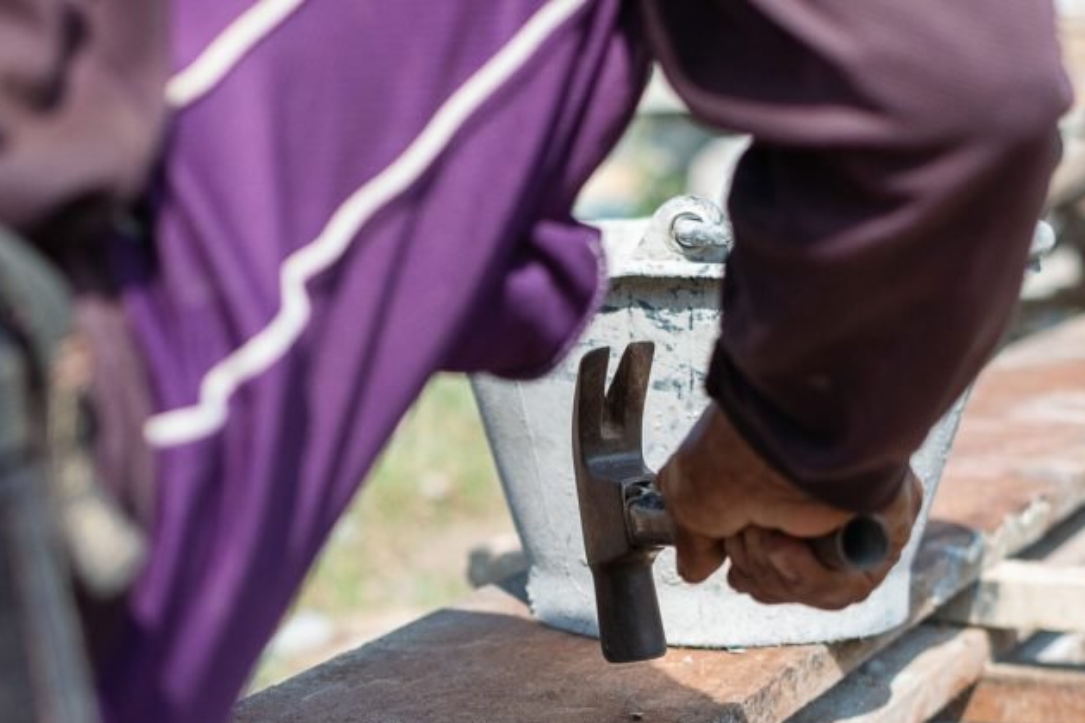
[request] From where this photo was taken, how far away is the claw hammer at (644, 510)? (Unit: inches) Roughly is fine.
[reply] 58 in.
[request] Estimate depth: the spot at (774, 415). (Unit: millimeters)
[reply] 1251 mm.
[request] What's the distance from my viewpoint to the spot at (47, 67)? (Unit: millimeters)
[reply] 1034 mm.
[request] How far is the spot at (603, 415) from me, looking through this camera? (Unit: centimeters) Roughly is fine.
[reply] 153 cm.
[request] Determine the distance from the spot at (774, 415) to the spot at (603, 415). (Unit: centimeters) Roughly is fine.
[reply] 29 cm.
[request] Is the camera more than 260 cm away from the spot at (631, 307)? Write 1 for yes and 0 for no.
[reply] 0
